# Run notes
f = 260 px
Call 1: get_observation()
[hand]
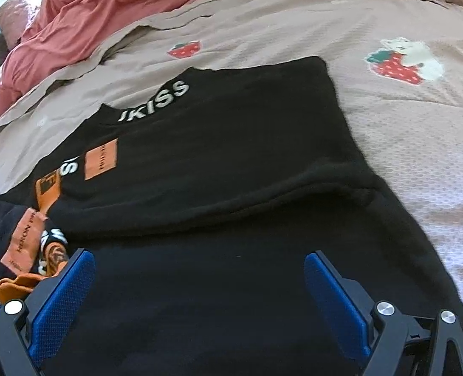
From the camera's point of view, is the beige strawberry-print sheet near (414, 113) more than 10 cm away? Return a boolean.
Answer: true
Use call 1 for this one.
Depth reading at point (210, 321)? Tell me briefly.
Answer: About 13.8 cm from the camera.
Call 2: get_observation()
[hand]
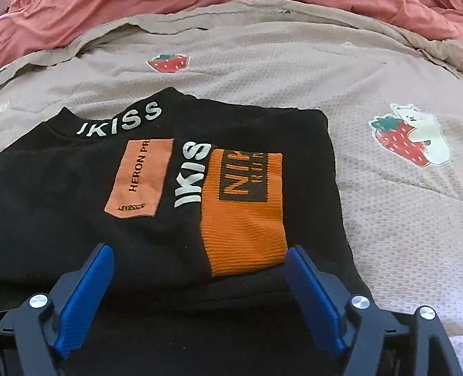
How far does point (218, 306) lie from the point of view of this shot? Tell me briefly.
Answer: Looks like 13.1 cm.
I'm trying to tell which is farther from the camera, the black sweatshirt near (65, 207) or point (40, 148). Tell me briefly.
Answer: That would be point (40, 148).
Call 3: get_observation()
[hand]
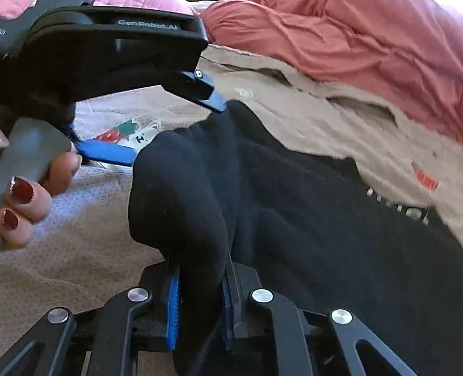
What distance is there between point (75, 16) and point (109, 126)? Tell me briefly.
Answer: My estimate is 22.1 cm.
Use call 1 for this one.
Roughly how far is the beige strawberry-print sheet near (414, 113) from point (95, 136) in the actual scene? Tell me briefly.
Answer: Just about 34.7 cm.
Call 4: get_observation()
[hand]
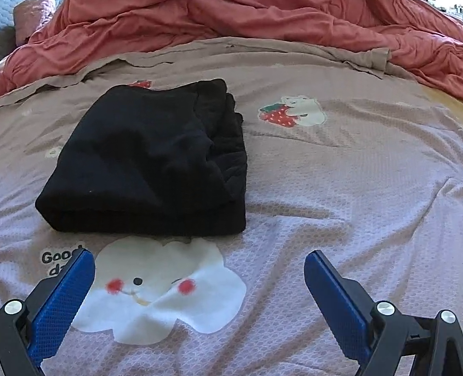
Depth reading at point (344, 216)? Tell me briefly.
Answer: It's about 21.2 cm away.
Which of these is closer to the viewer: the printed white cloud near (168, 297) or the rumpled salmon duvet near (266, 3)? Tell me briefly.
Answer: Going with the printed white cloud.
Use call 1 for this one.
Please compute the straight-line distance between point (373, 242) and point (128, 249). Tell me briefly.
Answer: The distance is about 16.8 cm.
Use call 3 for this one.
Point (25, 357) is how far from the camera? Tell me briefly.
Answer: About 4.1 cm from the camera.
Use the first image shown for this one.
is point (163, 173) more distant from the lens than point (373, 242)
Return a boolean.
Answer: true
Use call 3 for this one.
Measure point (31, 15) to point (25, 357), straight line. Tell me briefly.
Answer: Estimated: 14.7 cm.
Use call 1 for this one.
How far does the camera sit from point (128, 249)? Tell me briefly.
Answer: The depth is 18.1 cm.
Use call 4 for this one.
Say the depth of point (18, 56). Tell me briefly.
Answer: I'd say 55.3 cm.
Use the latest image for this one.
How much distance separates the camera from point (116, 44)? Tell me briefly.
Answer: Point (116, 44) sits about 57.1 cm away.
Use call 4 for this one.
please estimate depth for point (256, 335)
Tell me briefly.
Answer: The camera is 14.7 cm from point (256, 335).
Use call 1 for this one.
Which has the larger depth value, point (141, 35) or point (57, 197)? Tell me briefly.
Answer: Point (141, 35) is further.
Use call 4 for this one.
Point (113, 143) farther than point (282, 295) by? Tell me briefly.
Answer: Close to 7.0 cm.
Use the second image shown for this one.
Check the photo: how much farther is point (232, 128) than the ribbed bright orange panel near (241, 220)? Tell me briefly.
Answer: 4.6 cm, approximately.
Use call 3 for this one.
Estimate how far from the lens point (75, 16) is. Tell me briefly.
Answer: About 7.6 cm.
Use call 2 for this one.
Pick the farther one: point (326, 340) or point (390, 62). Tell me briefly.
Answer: Point (390, 62) is further away.
